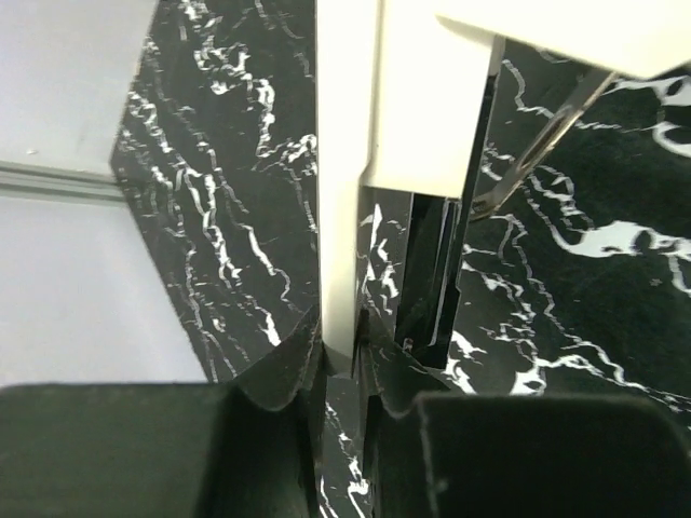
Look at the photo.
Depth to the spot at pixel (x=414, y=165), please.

approx. 8.3 cm

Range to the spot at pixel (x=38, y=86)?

approx. 48.4 cm

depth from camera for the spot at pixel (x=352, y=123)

approx. 7.8 cm

